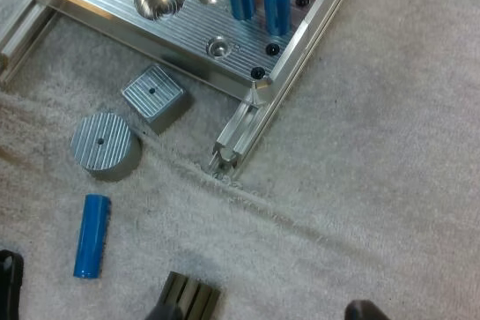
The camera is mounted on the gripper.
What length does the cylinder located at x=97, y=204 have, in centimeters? I'd guess 6.4 centimeters.
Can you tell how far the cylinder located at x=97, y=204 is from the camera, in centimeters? The cylinder located at x=97, y=204 sits about 41.8 centimeters away.
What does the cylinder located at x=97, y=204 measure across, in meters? I'd say 0.019 meters.
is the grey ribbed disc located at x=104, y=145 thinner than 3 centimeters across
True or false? False.
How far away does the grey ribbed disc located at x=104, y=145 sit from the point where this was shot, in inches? Approximately 16.5 inches.
